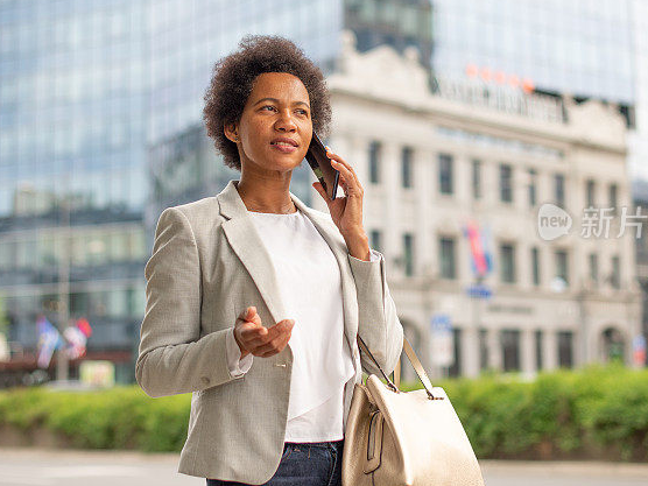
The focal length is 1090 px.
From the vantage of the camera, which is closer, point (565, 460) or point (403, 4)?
point (565, 460)

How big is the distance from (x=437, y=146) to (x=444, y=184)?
5.21ft

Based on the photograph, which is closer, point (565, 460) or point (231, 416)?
point (231, 416)

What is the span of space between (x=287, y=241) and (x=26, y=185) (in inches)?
1953

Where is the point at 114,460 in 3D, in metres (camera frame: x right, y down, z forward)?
(-3.64, 3.79, 19.02)

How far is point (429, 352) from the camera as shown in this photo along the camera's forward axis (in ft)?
137

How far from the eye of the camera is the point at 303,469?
2391mm

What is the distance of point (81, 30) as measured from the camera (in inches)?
2002

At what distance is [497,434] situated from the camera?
15.0m

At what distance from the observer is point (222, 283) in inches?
96.5

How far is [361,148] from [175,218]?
38.5 meters

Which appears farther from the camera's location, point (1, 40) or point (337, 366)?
point (1, 40)

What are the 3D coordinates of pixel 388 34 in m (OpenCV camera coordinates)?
(2.51, -8.11, 42.08)

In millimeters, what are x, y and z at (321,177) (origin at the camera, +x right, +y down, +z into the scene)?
(-7, -163, 2716)

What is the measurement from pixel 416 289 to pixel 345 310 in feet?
132

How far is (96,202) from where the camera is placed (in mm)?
50655

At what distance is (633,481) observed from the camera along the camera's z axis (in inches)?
490

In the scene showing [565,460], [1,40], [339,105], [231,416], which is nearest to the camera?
[231,416]

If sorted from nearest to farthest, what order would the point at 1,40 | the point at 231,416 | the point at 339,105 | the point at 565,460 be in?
the point at 231,416, the point at 565,460, the point at 339,105, the point at 1,40

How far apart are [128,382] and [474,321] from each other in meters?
16.1

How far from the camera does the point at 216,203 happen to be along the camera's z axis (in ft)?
8.45

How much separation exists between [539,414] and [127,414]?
837 centimetres

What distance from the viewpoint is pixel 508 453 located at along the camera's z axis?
1495cm
